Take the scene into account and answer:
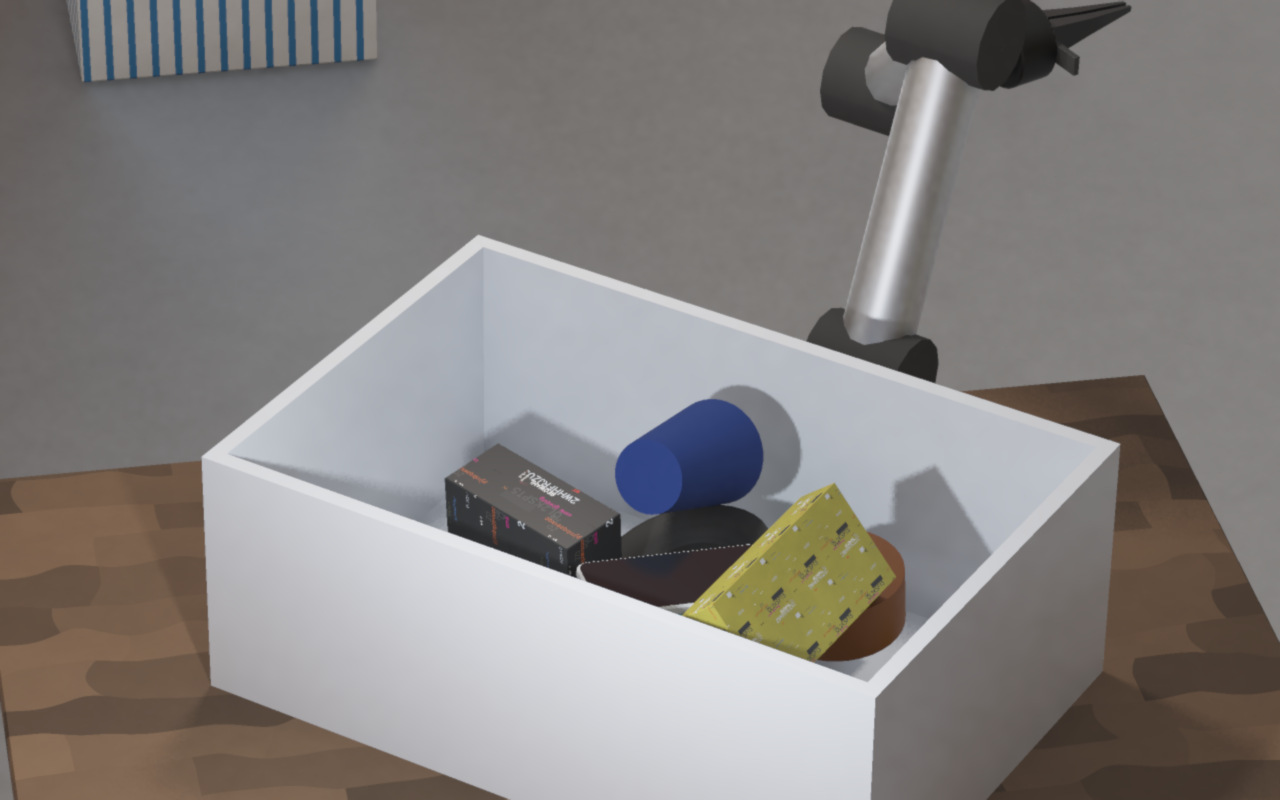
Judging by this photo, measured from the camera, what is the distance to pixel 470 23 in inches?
250.33

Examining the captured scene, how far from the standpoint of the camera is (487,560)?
3804mm

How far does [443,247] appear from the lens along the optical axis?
232.02 inches

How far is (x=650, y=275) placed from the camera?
19.180ft

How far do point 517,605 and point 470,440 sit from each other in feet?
1.580

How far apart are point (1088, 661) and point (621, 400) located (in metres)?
0.458

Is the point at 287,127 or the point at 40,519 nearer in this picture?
the point at 40,519

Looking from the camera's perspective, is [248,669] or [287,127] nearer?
[248,669]

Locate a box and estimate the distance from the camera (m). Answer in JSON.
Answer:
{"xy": [799, 579], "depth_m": 3.832}

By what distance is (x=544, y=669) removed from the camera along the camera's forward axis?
382.6cm

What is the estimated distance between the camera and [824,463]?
410.3 cm

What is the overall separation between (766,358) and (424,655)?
40.5 cm

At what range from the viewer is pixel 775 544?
3.826 meters

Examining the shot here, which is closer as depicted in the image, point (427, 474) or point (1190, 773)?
point (1190, 773)

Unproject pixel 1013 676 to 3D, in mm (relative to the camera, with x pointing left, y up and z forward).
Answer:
(-290, -215, 3894)

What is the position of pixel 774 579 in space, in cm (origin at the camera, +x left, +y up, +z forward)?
(-10.2, -13.6, 381.3)

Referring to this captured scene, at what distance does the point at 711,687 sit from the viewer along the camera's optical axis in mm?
3742

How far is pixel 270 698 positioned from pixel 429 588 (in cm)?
22.4
